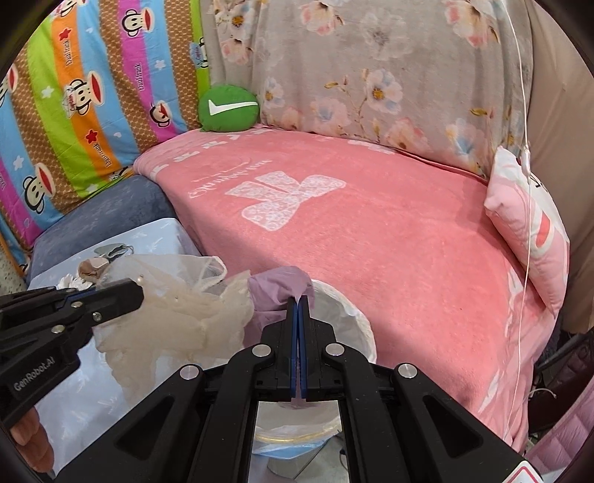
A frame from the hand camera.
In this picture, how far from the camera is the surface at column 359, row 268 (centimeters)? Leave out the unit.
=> 36.8
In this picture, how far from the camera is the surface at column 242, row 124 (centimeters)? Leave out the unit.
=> 110.2
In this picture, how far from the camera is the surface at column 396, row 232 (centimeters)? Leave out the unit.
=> 43.0
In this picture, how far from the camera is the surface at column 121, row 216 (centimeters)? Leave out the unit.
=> 66.6
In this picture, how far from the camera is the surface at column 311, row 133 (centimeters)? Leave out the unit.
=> 99.6
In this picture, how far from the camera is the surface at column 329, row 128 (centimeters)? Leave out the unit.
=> 92.7
